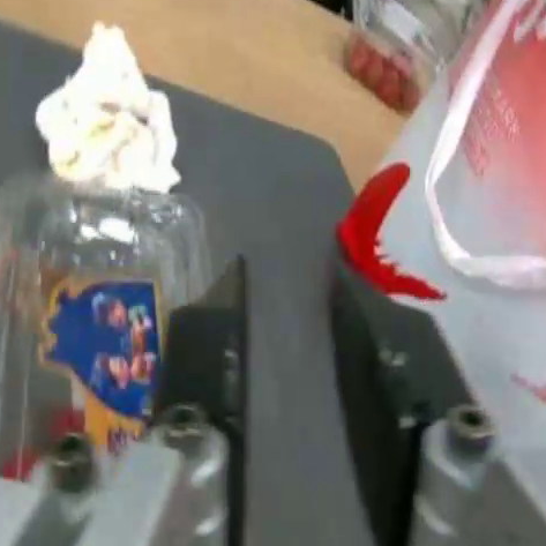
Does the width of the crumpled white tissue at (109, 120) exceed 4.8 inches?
nope
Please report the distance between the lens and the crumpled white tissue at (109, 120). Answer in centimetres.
34.6
